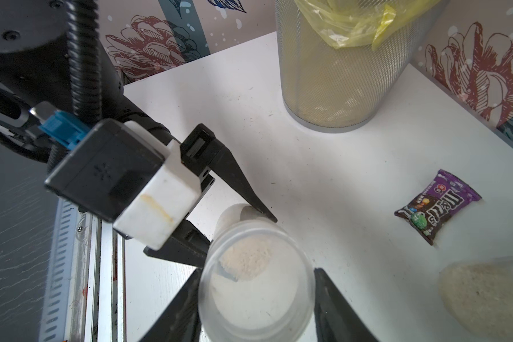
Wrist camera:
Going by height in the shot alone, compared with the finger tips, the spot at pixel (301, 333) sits lower.
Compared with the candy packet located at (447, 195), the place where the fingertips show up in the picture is lower.
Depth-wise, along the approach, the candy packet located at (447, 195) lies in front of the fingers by 19 centimeters.
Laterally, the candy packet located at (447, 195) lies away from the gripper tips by 29 centimeters to the right.
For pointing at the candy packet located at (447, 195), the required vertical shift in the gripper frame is down.
